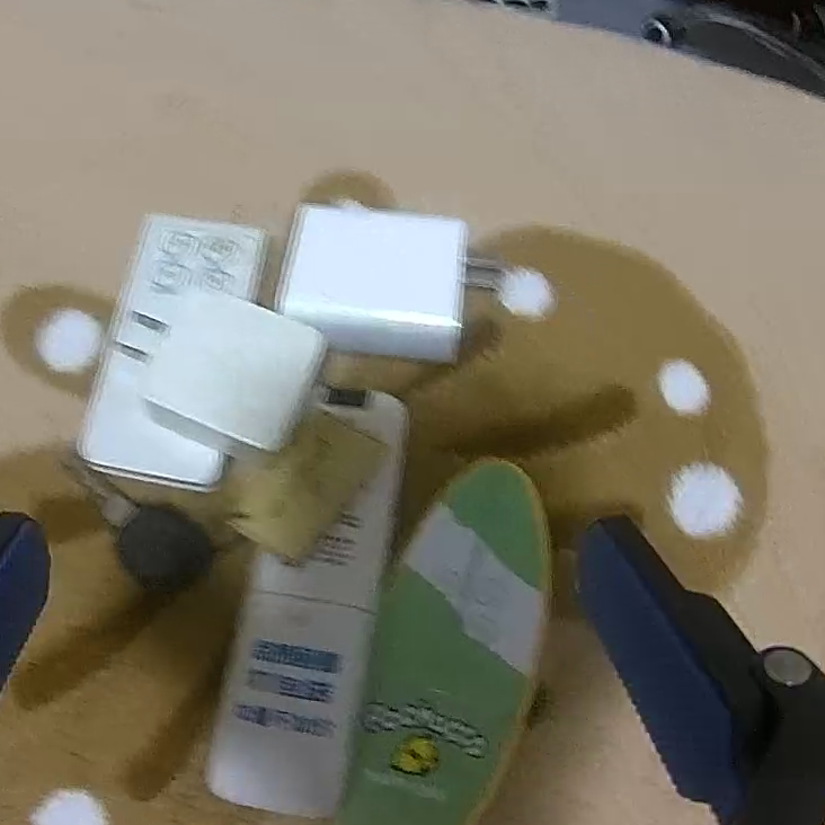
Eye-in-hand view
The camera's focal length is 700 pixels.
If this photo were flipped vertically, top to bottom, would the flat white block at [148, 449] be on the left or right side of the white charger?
left

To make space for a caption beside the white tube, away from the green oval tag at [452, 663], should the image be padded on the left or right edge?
left

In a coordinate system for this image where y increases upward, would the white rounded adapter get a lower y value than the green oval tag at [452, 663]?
no

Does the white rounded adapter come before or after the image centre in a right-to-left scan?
after

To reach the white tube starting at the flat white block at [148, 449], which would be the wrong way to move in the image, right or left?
left

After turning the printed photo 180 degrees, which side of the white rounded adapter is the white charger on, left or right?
left

